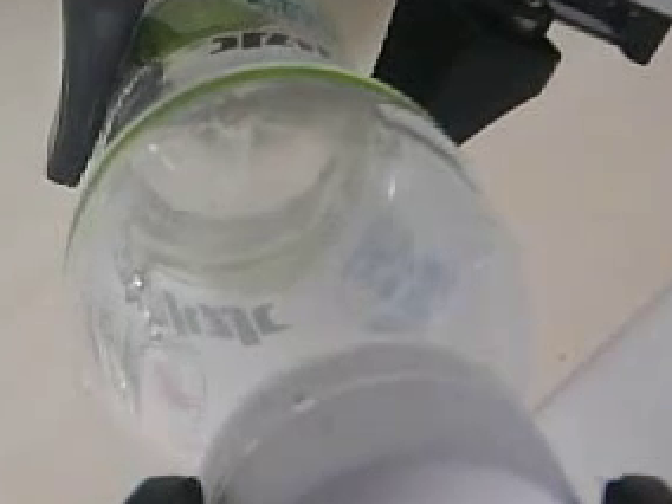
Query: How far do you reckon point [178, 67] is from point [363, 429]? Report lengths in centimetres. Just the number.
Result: 11.7
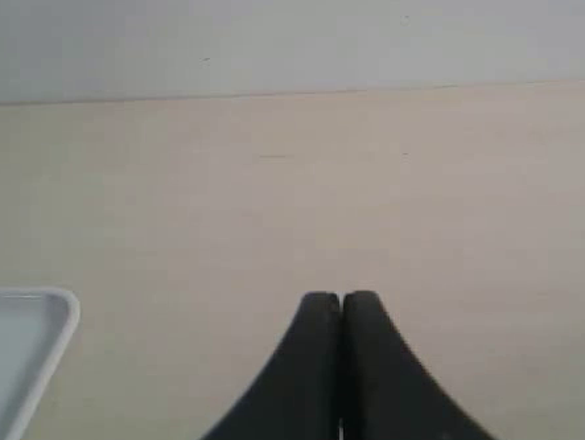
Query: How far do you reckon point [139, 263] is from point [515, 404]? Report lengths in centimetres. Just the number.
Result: 25.7
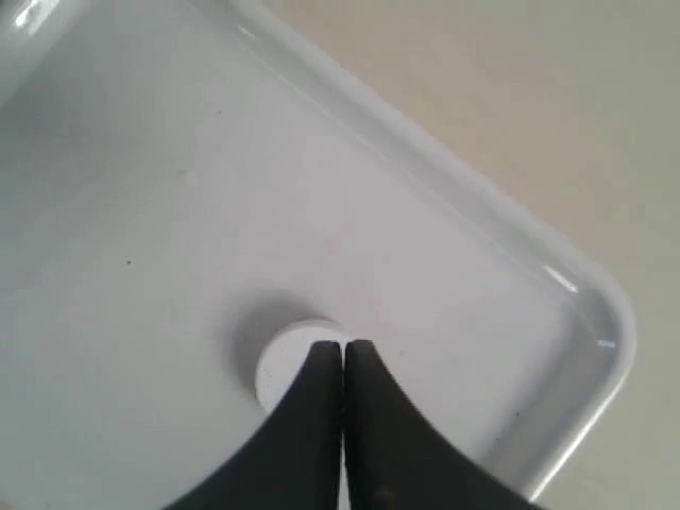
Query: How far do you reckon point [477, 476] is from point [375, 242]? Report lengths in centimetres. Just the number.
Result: 13.0
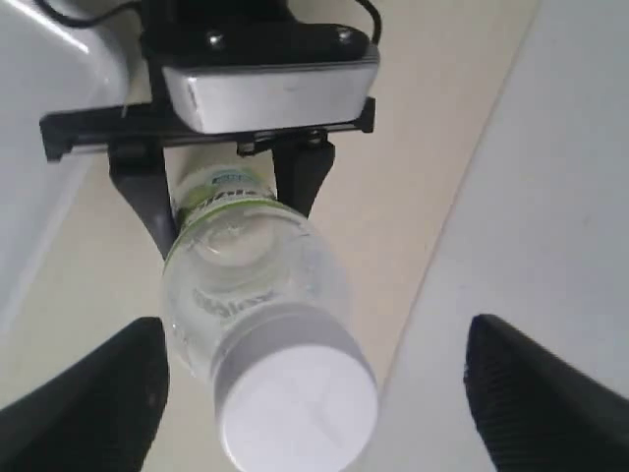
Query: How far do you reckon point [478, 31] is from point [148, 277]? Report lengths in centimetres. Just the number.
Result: 34.7
